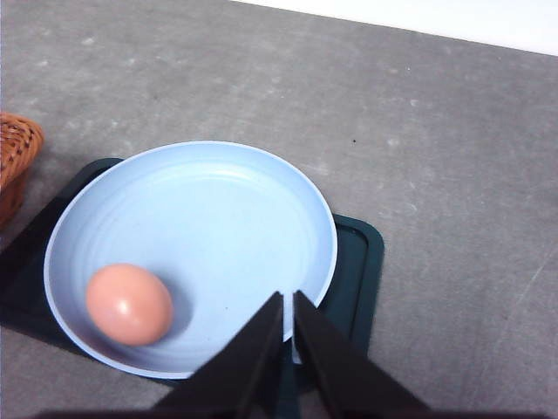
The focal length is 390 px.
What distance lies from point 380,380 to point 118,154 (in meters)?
0.360

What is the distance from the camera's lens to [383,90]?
478 mm

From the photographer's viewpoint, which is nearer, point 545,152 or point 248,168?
point 248,168

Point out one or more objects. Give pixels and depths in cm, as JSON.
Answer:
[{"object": "light-blue plate", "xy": [227, 210], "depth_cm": 32.3}, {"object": "egg", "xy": [129, 304], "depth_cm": 23.0}]

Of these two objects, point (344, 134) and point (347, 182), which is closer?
point (347, 182)

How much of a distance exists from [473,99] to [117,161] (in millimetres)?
405

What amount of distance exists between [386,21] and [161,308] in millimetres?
537

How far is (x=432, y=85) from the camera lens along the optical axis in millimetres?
490

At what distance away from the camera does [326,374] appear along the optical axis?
0.250 ft

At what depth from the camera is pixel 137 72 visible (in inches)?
18.72

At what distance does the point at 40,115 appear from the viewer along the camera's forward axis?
1.341 feet

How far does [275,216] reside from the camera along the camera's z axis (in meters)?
0.319

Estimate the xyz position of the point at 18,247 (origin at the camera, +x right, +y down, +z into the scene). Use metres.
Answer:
(-0.199, 0.029, 0.294)

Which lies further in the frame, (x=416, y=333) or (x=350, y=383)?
(x=416, y=333)

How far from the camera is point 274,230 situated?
0.312 m

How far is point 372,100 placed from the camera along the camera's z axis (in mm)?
462

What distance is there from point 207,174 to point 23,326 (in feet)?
0.553

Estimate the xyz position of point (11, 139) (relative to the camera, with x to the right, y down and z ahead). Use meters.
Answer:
(-0.205, -0.052, 0.296)
